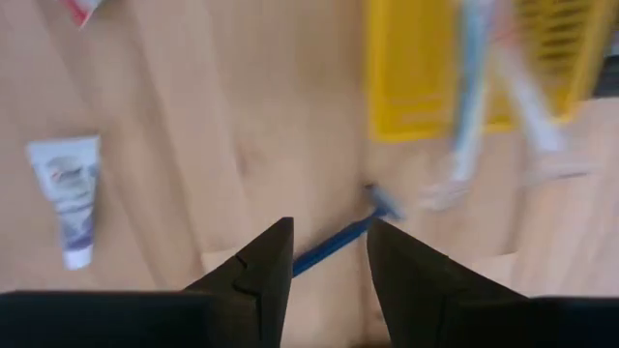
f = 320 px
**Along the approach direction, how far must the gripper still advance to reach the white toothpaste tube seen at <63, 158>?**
9.3 cm along the approach axis.

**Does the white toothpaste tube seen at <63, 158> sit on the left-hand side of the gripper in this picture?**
Yes.

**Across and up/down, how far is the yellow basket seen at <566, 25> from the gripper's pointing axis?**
Shift 12.4 cm to the right and 7.2 cm up.

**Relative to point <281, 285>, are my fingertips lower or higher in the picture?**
The fingertips are higher in the picture.

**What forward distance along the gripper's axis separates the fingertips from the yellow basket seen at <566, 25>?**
8.4 cm.

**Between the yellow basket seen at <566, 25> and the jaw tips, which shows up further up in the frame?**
In the frame, the yellow basket seen at <566, 25> appears further up.

